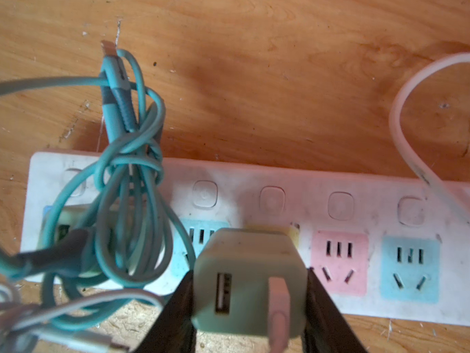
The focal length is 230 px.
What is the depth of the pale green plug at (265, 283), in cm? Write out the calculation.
Actual span ≈ 3.8 cm
Edge pixels: (193, 278), (306, 286)
Span in pixels = √((306 - 193)² + (286 - 278)²) = 113 px
Depth = focal length × actual span / span in pixels = 230 × 3.8 / 113 = 7.7 cm
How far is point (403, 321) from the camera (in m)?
0.164
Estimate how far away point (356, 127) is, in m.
0.173
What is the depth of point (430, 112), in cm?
17.2
